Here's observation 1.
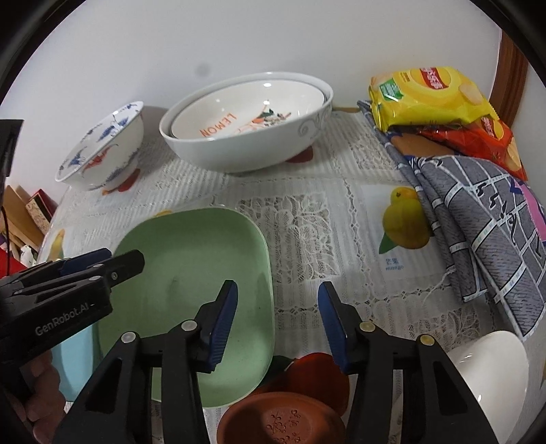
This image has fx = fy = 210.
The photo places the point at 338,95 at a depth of 28.1 centimetres.
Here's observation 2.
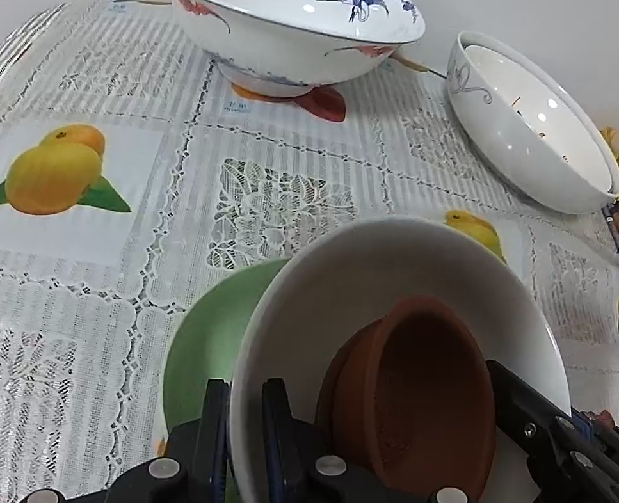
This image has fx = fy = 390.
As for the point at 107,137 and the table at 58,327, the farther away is the point at 107,137.
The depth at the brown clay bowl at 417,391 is 12.8 centimetres.
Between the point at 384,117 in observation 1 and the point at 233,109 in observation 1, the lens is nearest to the point at 384,117 in observation 1.
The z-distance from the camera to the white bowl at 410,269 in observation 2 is 13.8 centimetres.
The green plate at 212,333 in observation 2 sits 12.5 centimetres from the camera.
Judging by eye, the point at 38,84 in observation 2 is 20.6 centimetres from the camera.
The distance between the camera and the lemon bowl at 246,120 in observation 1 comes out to 26.2 centimetres.
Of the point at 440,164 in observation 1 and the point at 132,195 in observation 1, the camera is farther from the point at 132,195 in observation 1.
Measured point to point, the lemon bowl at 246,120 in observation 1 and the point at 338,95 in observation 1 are 16.0 centimetres apart.
